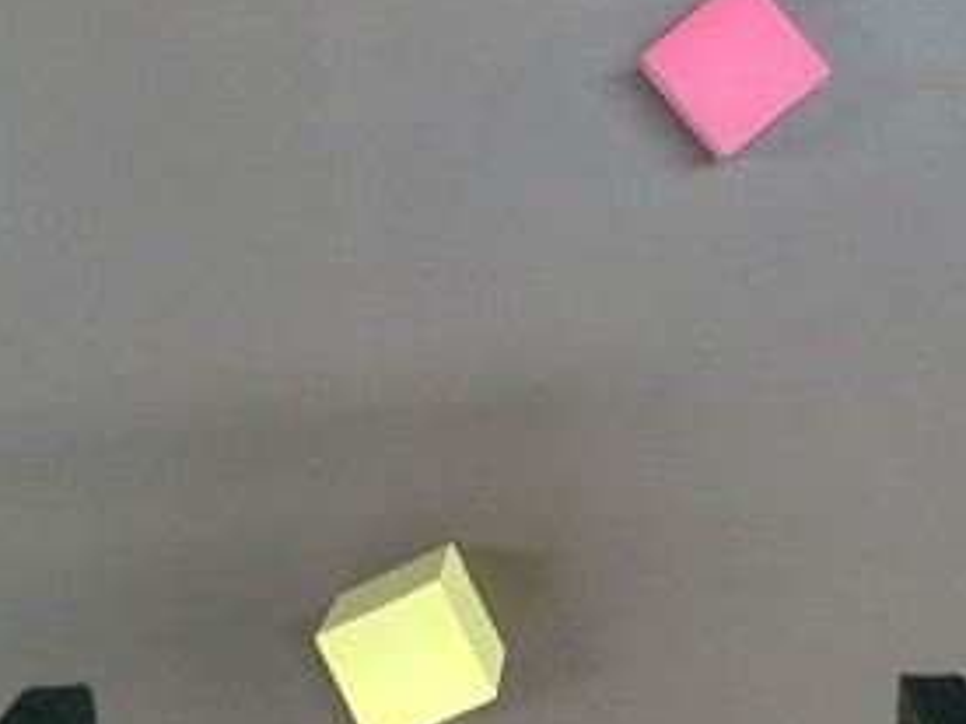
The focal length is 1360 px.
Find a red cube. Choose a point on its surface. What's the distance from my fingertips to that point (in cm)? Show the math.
Where the fingertips would meet: pixel (500, 704), depth ~ 16.4 cm
Red cube: pixel (729, 61), depth ~ 59.1 cm
Ahead = object depth - fingertip depth = 59.1 - 16.4 = 42.7 cm
Right of the fingertips ~ 7.2 cm
Down from the fingertips ~ -12.5 cm
Straight-line distance = sqrt(ahead**2 + right**2 + down**2) = sqrt(42.7**2 + 7.2**2 + (-12.5)**2) = 45.1 cm
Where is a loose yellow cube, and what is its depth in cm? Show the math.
Position in the image: (411, 652)
Edges: (377, 574), (448, 723)
Size in the image = sqrt((448 - 377)**2 + (723 - 574)**2) = 165 px
True size ~ 7.6 cm
Distance from the camera = focal length * true size / size in the image = 1360 * 7.6 / 165 = 62.6 cm
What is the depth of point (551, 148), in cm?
65.2
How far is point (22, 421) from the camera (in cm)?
66.5
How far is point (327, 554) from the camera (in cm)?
66.1
